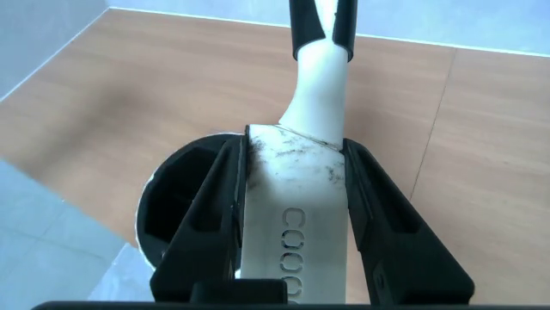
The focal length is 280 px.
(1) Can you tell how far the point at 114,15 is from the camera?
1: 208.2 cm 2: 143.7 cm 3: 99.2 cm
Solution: 3
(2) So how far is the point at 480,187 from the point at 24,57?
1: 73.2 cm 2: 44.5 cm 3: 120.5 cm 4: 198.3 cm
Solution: 3
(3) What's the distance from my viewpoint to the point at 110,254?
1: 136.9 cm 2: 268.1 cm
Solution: 1
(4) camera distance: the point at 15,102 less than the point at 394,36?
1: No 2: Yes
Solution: 1
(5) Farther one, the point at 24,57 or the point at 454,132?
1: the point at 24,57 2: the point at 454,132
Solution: 1
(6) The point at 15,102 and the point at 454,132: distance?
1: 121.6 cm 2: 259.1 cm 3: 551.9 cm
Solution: 1
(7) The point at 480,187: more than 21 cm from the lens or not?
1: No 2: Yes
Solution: 2
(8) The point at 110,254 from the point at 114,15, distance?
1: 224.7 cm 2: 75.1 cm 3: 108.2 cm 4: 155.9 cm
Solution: 3
